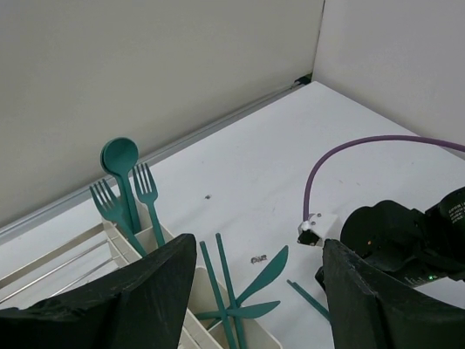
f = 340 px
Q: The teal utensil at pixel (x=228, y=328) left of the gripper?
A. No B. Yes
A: B.
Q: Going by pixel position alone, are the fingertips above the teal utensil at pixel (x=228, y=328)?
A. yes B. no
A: A.
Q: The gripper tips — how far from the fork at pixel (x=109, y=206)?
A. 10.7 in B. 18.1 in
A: A.
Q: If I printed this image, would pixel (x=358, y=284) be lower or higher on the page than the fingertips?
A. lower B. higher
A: A.
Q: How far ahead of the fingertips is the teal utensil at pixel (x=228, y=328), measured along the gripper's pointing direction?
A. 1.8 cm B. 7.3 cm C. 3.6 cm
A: C.
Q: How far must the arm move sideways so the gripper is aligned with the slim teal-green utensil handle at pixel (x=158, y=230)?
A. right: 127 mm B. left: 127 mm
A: B.
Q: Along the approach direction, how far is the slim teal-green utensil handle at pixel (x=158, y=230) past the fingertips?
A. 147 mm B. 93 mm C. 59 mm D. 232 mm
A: A.
